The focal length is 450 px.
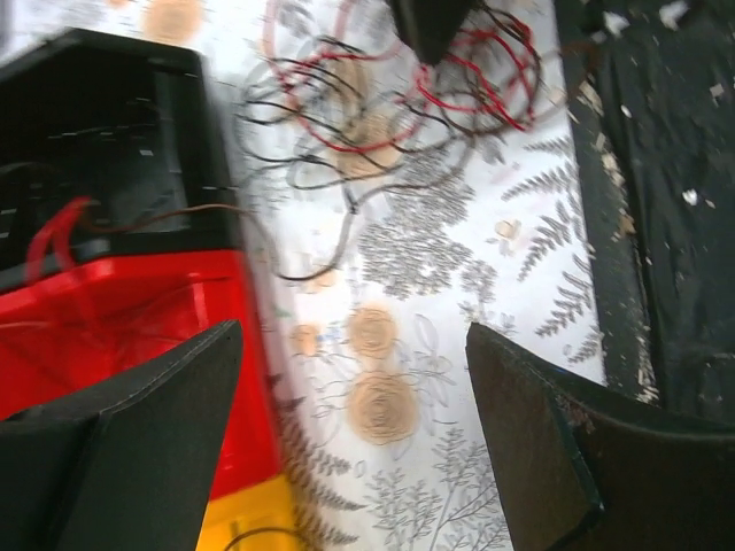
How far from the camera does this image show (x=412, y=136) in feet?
0.82

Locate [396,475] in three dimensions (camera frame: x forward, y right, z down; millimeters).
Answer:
(241, 21, 106)

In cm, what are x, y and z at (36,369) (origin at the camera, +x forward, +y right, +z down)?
(29.2, -21.1, 5.9)

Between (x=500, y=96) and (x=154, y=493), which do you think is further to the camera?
(x=500, y=96)

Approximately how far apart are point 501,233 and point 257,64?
0.18 meters

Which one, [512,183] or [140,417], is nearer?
[140,417]

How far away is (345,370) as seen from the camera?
0.831ft

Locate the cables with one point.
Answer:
[364,149]

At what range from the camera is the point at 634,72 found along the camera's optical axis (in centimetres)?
22.5

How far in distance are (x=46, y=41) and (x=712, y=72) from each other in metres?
0.33

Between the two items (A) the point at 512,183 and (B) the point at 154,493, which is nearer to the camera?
(B) the point at 154,493

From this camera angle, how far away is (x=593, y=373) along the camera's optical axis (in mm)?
218

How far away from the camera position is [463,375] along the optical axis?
235 millimetres

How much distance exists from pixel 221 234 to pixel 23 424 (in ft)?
0.61

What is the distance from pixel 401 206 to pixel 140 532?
0.655ft

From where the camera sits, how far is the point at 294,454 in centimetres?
25.9

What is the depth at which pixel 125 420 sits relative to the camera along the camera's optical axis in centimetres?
7.6

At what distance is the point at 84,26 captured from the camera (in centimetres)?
32.7
